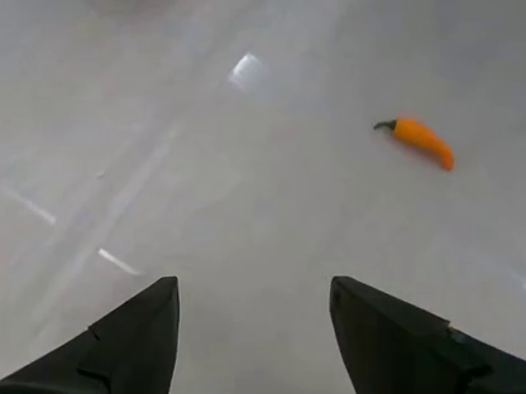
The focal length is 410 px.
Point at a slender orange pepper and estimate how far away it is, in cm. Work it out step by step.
Pixel: (411, 131)
Edges: (389, 121), (453, 157)
Apparent span = sqrt((453 - 389)^2 + (157 - 121)^2) = 73 px
Actual span: about 5.2 cm
Distance from the camera = focal length * actual span / apparent span = 410 * 5.2 / 73 = 29.2 cm
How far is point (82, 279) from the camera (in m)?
0.227
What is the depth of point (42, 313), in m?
0.220
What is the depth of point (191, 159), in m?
0.249
